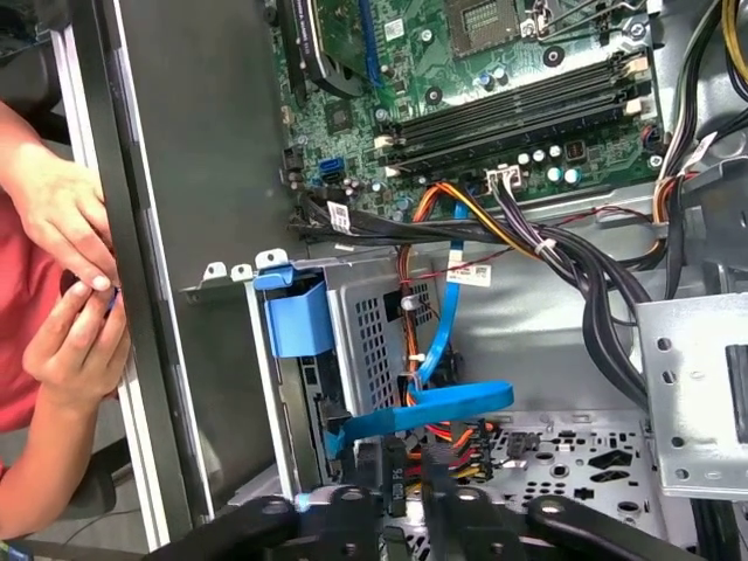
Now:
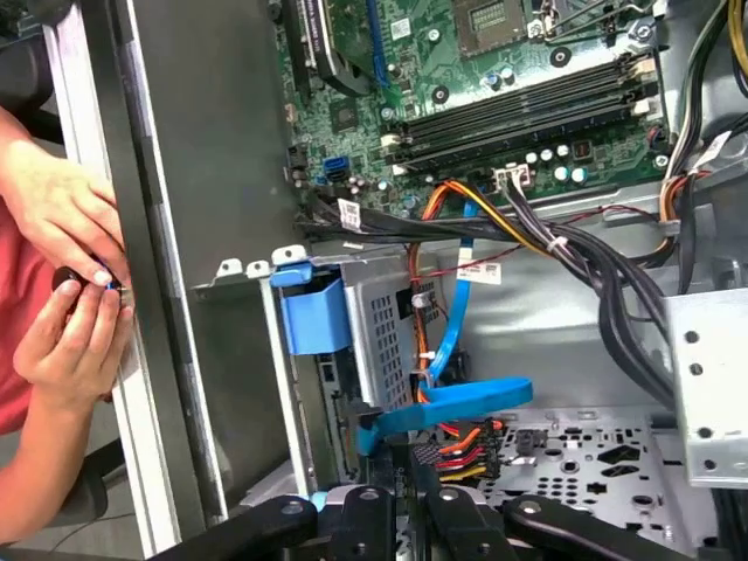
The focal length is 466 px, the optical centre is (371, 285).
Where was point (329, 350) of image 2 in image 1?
[311, 352]
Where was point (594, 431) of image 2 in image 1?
[588, 435]
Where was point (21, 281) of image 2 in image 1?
[32, 281]
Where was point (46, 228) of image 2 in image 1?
[47, 230]
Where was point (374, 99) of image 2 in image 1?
[368, 101]
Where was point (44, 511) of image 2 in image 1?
[53, 505]
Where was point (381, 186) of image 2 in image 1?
[375, 187]
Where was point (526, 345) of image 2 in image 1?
[521, 347]
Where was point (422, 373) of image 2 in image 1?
[411, 375]
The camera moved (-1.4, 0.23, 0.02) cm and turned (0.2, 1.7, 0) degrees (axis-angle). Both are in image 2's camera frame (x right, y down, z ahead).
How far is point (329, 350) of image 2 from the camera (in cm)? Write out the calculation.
In image 1: (311, 352)
Lens distortion: small
With the camera's turn undone = (311, 352) rotated by (-0.2, -1.7, 0) degrees = (297, 354)
Parallax in x = 297 − 329 = -32 px
Pixels from centre = 297 − 371 = -74 px
Depth = (focal length × move right − pixels from centre × move ahead) ÷ parallax = (466 × (-1.4) − (-74) × 0.02) ÷ (-32) = (-652.4 − (-1.48)) ÷ (-32) = -650.92 ÷ (-32) = 20.3 cm
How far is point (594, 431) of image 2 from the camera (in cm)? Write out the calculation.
In image 1: (588, 435)
Lens distortion: small
With the camera's turn undone = (588, 435) rotated by (-0.2, -1.7, 0) degrees = (572, 435)
Parallax in x = 572 − 594 = -22 px
Pixels from centre = 572 − 371 = 201 px
Depth = (focal length × move right − pixels from centre × move ahead) ÷ parallax = (466 × (-1.4) − 201 × 0.02) ÷ (-22) = (-652.4 − 4.02) ÷ (-22) = -656.42 ÷ (-22) = 29.8 cm
